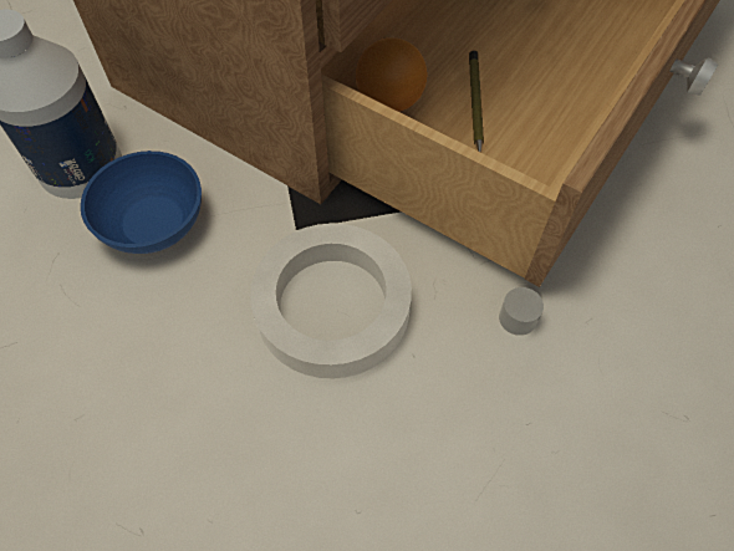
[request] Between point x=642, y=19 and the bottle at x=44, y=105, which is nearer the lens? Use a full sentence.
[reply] Of point x=642, y=19 and the bottle at x=44, y=105, the one nearer the lens is the bottle at x=44, y=105.
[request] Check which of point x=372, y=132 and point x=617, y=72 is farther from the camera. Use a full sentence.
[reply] Comparing point x=372, y=132 with point x=617, y=72, the object at greater depth is point x=617, y=72.
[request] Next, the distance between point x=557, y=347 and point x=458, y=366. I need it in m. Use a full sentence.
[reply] In the real scene, point x=557, y=347 and point x=458, y=366 are separated by 0.071 meters, point to point.
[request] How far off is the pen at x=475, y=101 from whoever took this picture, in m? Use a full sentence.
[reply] The depth of the pen at x=475, y=101 is 0.553 meters.
